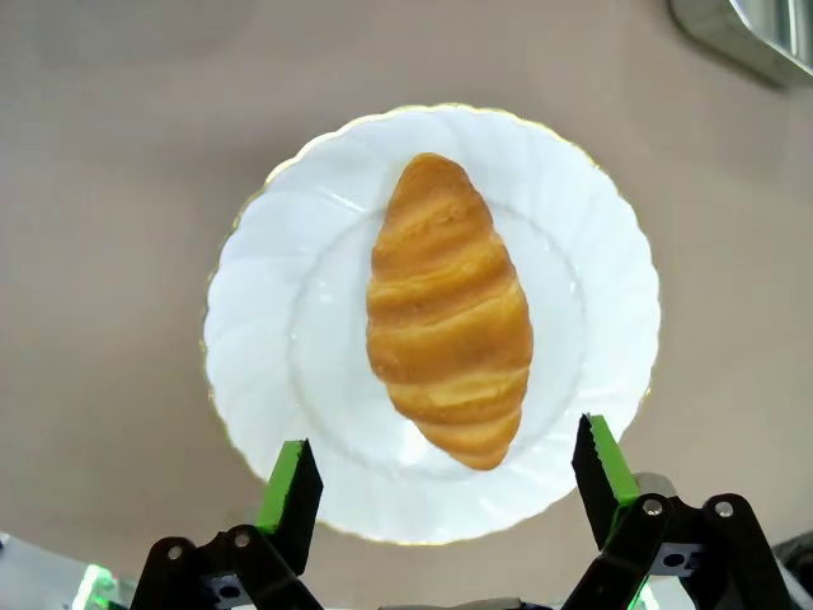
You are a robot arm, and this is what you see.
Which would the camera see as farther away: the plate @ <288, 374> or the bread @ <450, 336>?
Between the plate @ <288, 374> and the bread @ <450, 336>, the greater distance from the camera belongs to the plate.
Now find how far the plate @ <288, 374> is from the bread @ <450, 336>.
The real-world distance between the bread @ <450, 336> and the plate @ <288, 374> is approximately 83 mm.
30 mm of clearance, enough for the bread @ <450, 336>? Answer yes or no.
no
